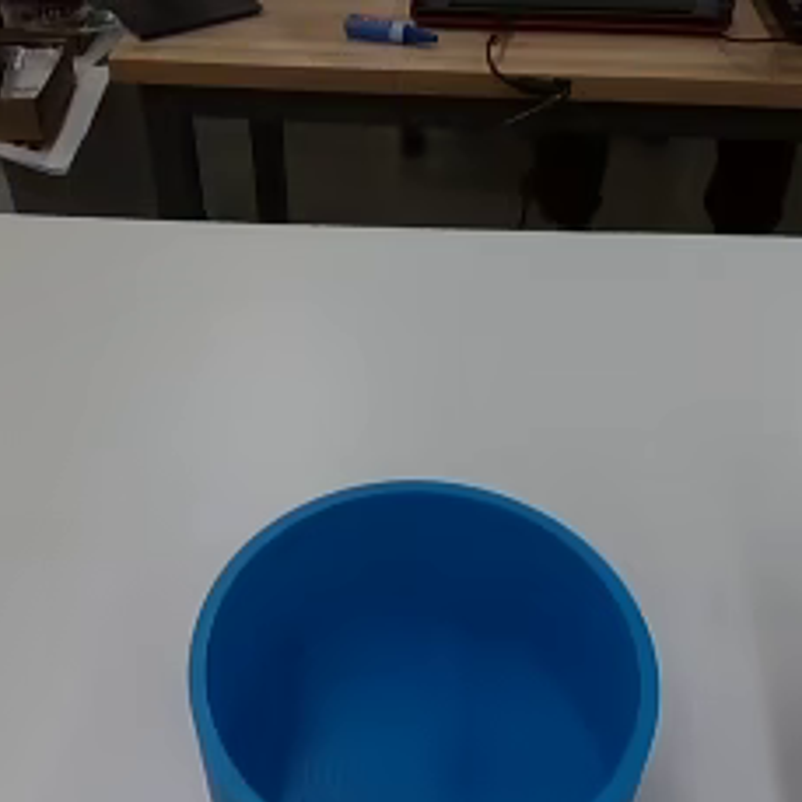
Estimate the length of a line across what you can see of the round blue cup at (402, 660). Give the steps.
Physical span ~ 15.9 cm
Edge pixels: (190, 660), (653, 660)
Span in pixels = 653 - 190 = 463 px
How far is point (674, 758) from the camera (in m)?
0.459
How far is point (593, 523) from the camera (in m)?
0.553
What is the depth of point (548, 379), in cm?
63.3
